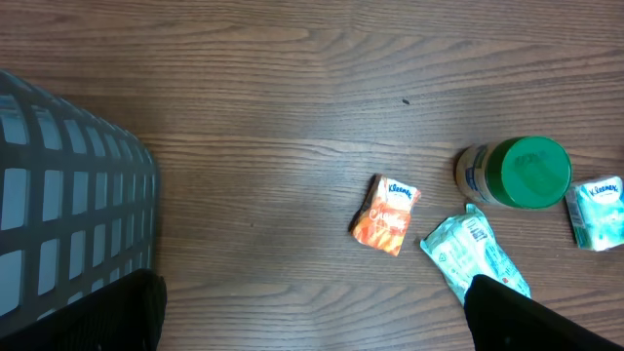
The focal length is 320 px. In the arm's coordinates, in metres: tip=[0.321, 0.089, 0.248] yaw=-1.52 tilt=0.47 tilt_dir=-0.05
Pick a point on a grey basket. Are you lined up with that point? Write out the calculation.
Grey basket: at (81, 178)
Going straight down, the gripper lands at: (300, 210)
Error right in the picture ≈ -0.137 m
Error up in the picture ≈ 0.032 m
Picture right, in the arm's axes = (cos(yaw), sin(yaw)) = (cos(-1.52), sin(-1.52)) = (0.051, -0.999)
Picture up, in the arm's axes = (-sin(yaw), cos(yaw)) = (0.999, 0.051)
Move = error right × picture right + error up × picture up = -0.137 × (0.051, -0.999) + 0.032 × (0.999, 0.051) = (0.025, 0.138) m
New position = tip + move = (0.321, 0.089) + (0.025, 0.138) = (0.346, 0.227) m
Distance to move = √(0.025² + 0.138²) = 0.140 m
Lined up (within 0.02 m)? 0.140 ≥ 0.02, so no
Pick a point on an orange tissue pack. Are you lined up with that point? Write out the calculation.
Orange tissue pack: at (384, 215)
Going straight down, the gripper lands at: (300, 210)
Error right in the picture ≈ 0.086 m
Error up in the picture ≈ -0.002 m
Picture right, in the arm's axes = (cos(yaw), sin(yaw)) = (cos(-1.52), sin(-1.52)) = (0.051, -0.999)
Picture up, in the arm's axes = (-sin(yaw), cos(yaw)) = (0.999, 0.051)
Move = error right × picture right + error up × picture up = 0.086 × (0.051, -0.999) + (-0.002) × (0.999, 0.051) = (0.002, -0.086) m
New position = tip + move = (0.321, 0.089) + (0.002, -0.086) = (0.323, 0.003) m
Distance to move = √(0.002² + (-0.086)²) = 0.086 m
Lined up (within 0.02 m)? 0.086 ≥ 0.02, so no
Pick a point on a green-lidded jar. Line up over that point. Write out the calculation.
Green-lidded jar: at (514, 171)
Going straight down, the gripper lands at: (300, 210)
Error right in the picture ≈ 0.186 m
Error up in the picture ≈ 0.043 m
Picture right, in the arm's axes = (cos(yaw), sin(yaw)) = (cos(-1.52), sin(-1.52)) = (0.051, -0.999)
Picture up, in the arm's axes = (-sin(yaw), cos(yaw)) = (0.999, 0.051)
Move = error right × picture right + error up × picture up = 0.186 × (0.051, -0.999) + 0.043 × (0.999, 0.051) = (0.052, -0.184) m
New position = tip + move = (0.321, 0.089) + (0.052, -0.184) = (0.373, -0.095) m
Distance to move = √(0.052² + (-0.184)²) = 0.191 m
Lined up to begin with (within 0.02 m)? 0.191 ≥ 0.02, so no
